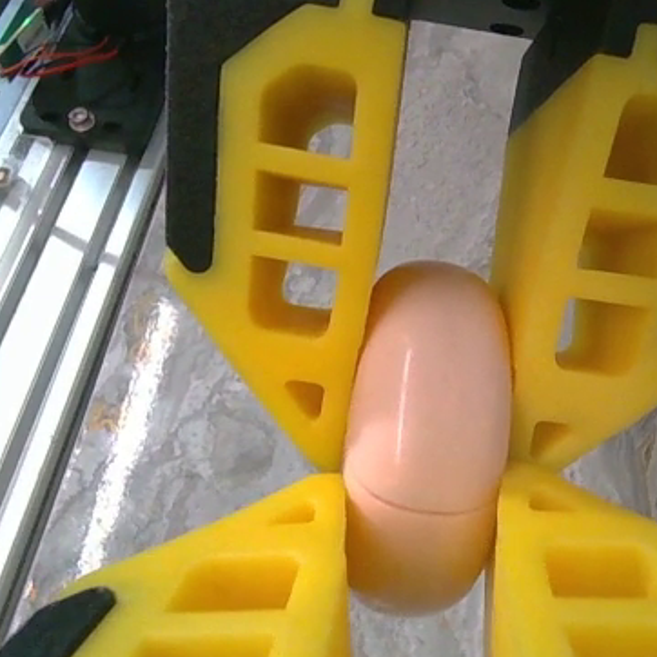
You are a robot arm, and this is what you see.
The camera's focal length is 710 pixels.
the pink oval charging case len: 4.3 cm
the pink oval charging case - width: 1.9 cm
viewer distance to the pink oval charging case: 7.8 cm
